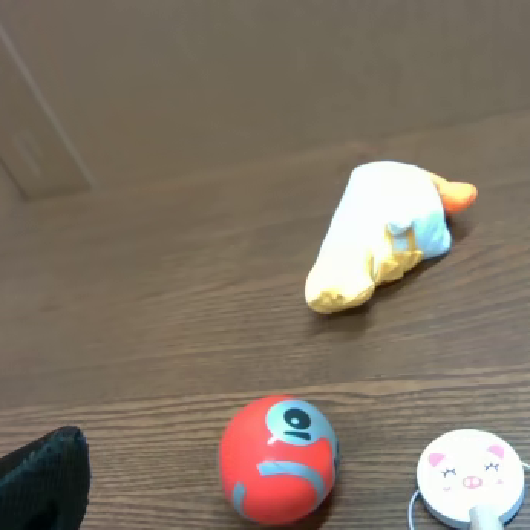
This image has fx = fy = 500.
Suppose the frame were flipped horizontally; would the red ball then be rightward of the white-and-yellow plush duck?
yes
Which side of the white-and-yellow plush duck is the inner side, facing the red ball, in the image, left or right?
left
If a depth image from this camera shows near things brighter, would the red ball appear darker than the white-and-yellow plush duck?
no
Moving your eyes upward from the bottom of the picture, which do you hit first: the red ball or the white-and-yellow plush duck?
the red ball
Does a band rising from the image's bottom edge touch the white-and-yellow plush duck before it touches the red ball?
no
